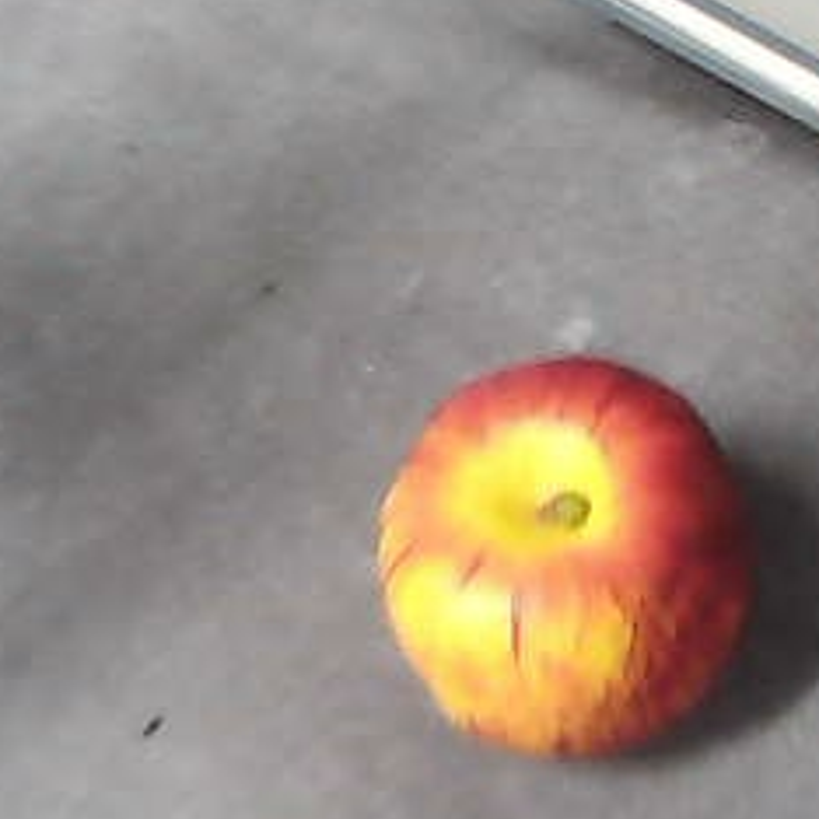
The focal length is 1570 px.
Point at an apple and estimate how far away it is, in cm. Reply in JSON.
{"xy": [565, 554], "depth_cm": 28.0}
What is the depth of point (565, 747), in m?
0.30
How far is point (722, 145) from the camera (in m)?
0.39
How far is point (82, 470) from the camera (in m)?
0.40
